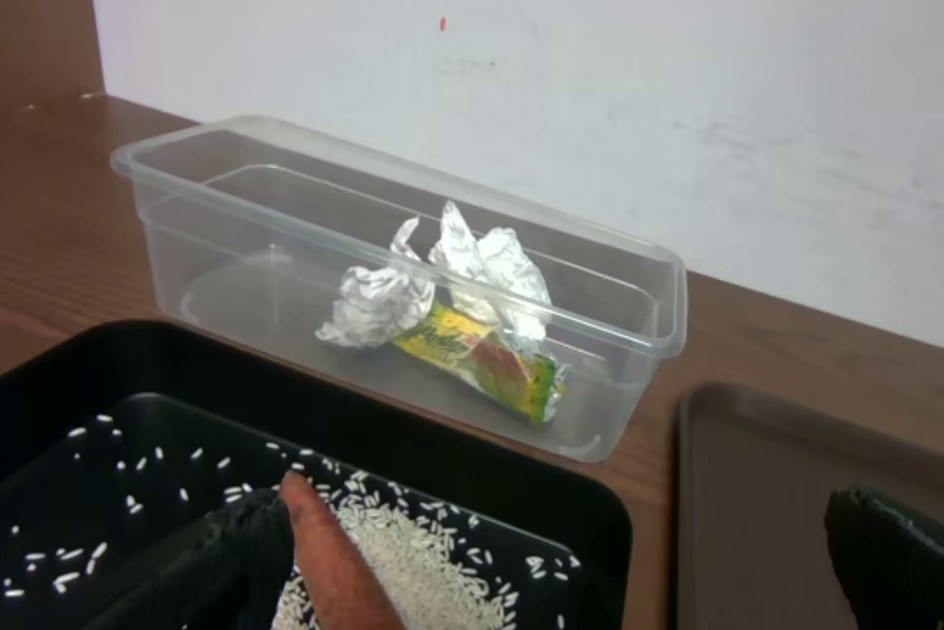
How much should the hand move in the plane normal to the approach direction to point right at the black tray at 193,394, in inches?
left: 7.4 inches, then down: 3.7 inches
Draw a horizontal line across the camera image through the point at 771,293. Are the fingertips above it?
no
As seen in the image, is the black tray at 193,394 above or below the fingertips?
above
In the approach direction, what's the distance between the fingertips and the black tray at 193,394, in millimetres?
173 millimetres
